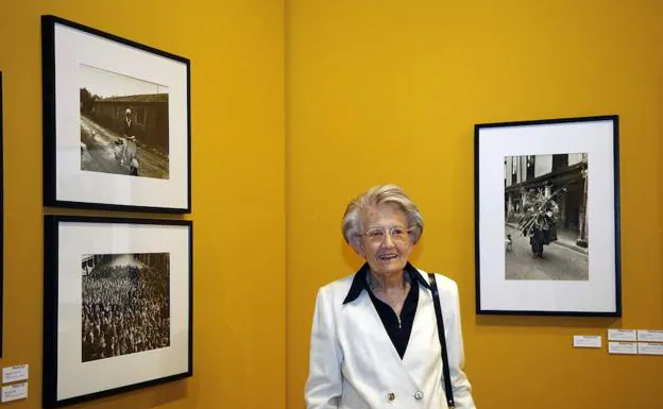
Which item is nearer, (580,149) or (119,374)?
(119,374)

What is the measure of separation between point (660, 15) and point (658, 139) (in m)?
0.56

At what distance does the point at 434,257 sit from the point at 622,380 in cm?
102

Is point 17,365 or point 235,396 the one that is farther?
point 235,396

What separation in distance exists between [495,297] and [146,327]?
162 cm

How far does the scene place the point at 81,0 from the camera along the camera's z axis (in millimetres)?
2721

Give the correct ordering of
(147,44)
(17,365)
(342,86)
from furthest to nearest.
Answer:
(342,86), (147,44), (17,365)

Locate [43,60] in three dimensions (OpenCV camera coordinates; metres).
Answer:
(-1.01, -0.50, 2.56)

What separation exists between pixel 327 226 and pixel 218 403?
1061 mm

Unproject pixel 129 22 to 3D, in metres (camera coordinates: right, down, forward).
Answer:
(-0.81, -0.73, 2.95)

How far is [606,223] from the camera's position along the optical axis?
3314 millimetres

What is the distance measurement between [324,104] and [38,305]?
190 centimetres

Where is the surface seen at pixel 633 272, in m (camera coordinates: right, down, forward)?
(1.36, 0.30, 3.29)

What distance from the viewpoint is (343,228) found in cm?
279

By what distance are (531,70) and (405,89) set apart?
63cm

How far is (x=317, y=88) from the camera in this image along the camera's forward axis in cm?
392

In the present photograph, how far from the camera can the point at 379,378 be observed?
2.57 meters

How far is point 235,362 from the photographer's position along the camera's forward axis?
351 centimetres

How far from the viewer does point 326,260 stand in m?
3.86

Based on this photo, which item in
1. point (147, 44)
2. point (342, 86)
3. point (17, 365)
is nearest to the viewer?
point (17, 365)

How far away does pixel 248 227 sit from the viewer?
11.9ft

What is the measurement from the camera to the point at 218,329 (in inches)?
133
